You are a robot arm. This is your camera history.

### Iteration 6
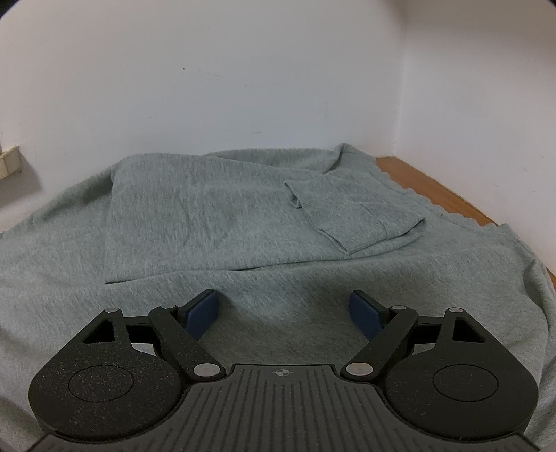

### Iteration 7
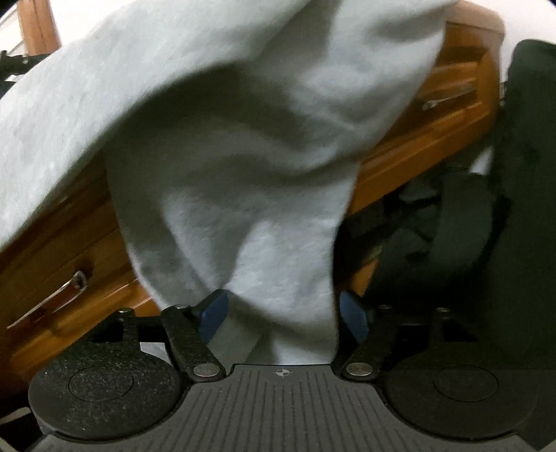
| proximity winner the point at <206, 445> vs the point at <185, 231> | The point at <206, 445> |
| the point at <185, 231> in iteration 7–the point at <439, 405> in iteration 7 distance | 12.1 centimeters |
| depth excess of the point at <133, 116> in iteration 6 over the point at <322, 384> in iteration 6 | 18.0 centimeters |
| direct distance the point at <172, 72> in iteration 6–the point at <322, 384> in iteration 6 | 29.7 centimeters |
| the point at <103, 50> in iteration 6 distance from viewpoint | 17.0 centimeters |
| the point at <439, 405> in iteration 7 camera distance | 4.0 centimeters |
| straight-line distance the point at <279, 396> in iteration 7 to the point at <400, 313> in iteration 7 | 5.7 centimeters |
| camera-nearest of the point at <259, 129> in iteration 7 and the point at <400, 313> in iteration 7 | The point at <400, 313> in iteration 7 |
